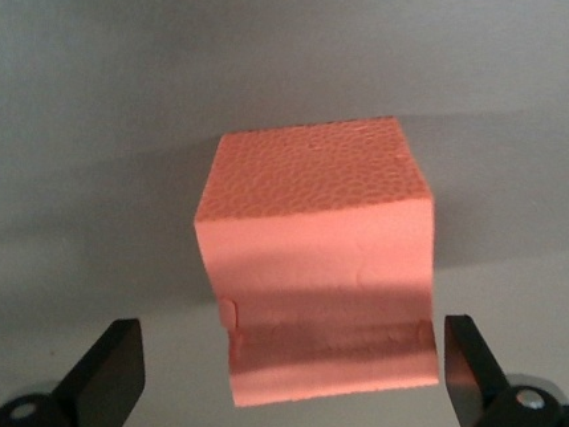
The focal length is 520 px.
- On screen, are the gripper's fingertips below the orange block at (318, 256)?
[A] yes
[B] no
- A
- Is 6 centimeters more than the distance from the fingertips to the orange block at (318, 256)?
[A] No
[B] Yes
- B
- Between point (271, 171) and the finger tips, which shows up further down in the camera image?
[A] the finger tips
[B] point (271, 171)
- A
